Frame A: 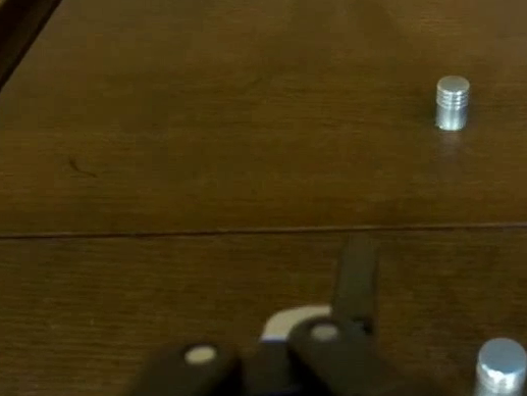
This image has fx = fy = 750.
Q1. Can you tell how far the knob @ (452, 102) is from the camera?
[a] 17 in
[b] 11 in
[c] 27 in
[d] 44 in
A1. b

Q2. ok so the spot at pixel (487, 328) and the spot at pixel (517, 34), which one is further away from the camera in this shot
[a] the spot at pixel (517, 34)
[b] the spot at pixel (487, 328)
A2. a

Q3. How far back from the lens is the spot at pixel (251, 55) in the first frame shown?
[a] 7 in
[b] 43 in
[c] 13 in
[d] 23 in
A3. c

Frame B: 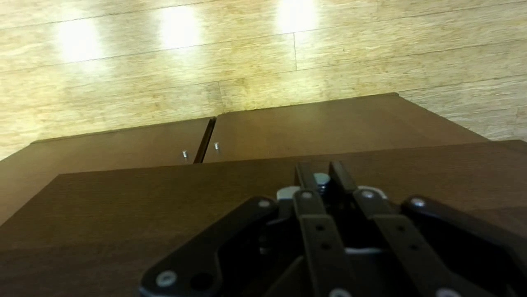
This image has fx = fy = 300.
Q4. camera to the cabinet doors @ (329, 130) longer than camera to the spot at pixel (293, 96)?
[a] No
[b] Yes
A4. a

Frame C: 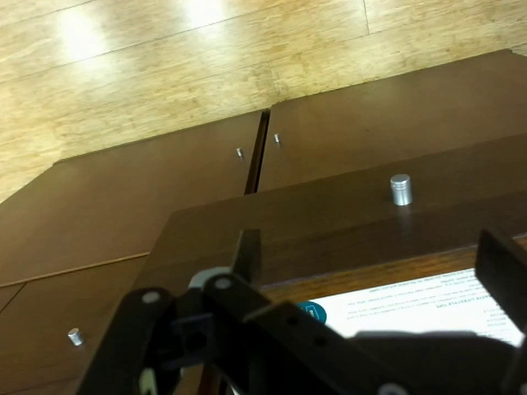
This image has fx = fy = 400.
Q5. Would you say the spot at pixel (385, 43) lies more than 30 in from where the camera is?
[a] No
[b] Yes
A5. b

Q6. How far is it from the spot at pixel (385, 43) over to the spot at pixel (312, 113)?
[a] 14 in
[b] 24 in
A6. a

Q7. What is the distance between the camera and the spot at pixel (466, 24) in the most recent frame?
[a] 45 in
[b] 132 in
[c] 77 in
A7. a

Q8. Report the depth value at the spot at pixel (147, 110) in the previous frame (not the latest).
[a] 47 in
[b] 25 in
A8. a

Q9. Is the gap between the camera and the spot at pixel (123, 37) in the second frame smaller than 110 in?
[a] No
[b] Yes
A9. b

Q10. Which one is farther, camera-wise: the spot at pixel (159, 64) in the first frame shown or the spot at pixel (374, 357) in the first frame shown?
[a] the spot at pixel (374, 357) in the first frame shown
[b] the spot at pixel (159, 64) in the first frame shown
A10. b

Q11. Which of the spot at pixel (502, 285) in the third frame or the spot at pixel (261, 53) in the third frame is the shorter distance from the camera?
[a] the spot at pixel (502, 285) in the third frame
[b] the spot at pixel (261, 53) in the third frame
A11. a

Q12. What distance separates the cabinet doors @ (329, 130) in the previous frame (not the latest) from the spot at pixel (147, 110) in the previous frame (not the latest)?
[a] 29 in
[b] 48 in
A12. a

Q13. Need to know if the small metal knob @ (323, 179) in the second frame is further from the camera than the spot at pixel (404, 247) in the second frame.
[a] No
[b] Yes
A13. b

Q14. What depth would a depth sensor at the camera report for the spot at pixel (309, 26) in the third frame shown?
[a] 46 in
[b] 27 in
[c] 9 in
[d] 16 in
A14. a

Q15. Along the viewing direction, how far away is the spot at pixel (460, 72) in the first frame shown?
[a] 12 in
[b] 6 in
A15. a

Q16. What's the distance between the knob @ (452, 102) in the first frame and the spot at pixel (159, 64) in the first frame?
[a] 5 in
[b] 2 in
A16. a

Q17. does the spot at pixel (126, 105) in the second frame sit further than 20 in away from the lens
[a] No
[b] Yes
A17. b

